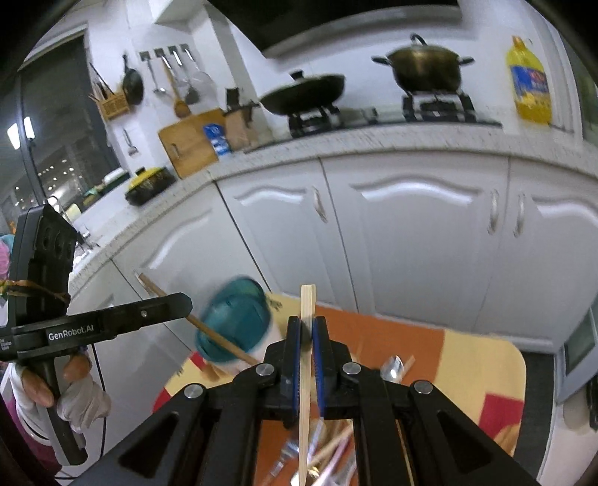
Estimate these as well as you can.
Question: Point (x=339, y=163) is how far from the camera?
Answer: about 0.51 m

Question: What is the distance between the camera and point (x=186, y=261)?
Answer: about 0.74 m

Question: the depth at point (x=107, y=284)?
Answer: about 0.51 m

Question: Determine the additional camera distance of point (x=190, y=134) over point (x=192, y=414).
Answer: about 0.84 m

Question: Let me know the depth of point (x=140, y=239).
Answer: about 0.59 m

